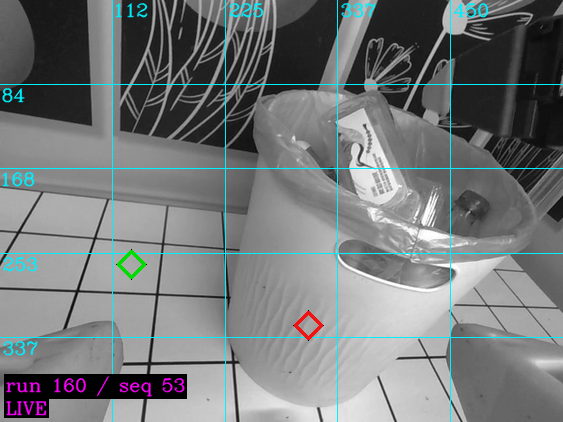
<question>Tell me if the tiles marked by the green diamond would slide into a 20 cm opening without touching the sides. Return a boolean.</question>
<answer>True</answer>
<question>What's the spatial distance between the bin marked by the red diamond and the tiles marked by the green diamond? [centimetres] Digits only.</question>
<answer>31.3</answer>
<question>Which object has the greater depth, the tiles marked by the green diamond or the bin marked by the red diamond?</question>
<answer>tiles</answer>
